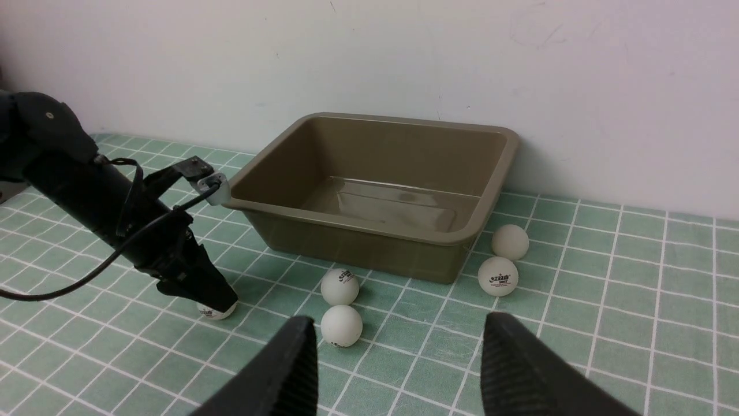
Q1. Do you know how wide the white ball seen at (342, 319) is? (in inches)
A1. 1.5 inches

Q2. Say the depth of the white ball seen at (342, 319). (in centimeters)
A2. 49.8 centimeters

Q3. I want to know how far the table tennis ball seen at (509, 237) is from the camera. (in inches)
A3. 22.1 inches

